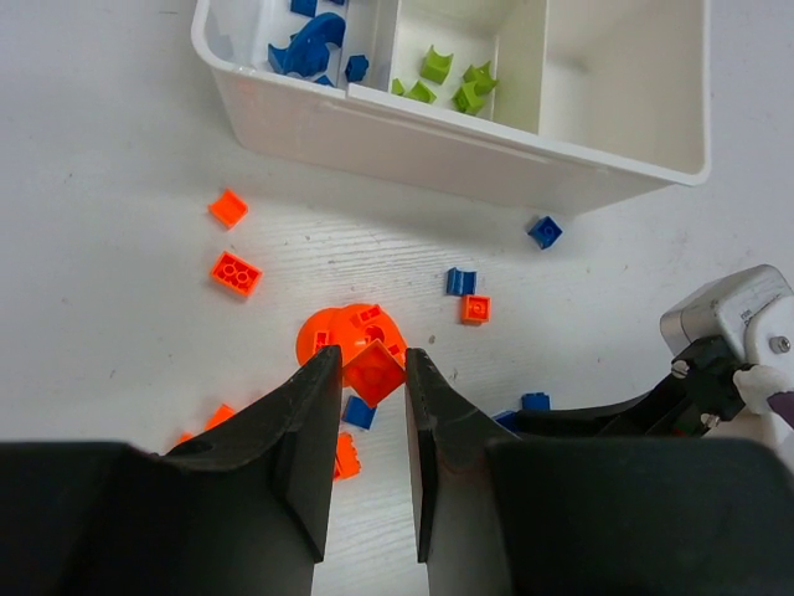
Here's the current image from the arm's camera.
**Question:** The small orange lego at x=230, y=272 vs the square orange brick at x=374, y=373, which is nearer the lens?
**Answer:** square orange brick

**Question:** Let me know whether the square orange brick at x=374, y=373 exceeds 4cm in width. Return a boolean.
**Answer:** false

**Question:** What's the camera's distance to the blue brick at x=360, y=415? Report lengths in cm.
**Answer:** 28.1

